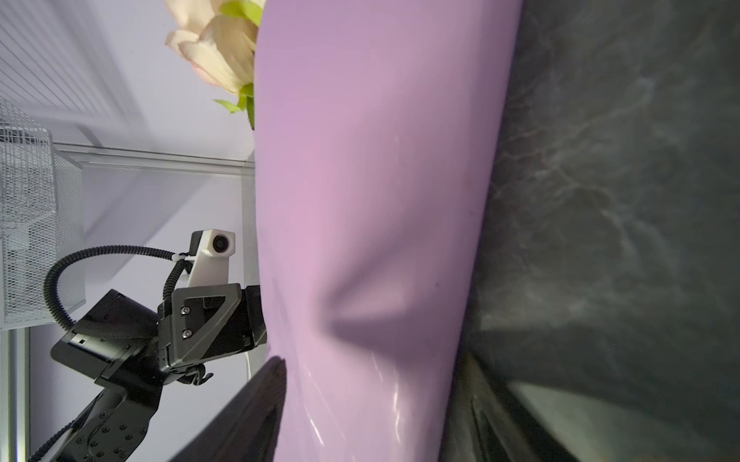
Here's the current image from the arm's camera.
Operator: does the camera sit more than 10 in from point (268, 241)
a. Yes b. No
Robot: b. No
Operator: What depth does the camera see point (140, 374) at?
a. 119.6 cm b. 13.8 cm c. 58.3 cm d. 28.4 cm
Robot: d. 28.4 cm
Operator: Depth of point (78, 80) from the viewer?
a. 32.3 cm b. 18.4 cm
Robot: a. 32.3 cm
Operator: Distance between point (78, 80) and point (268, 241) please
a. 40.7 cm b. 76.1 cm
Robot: a. 40.7 cm
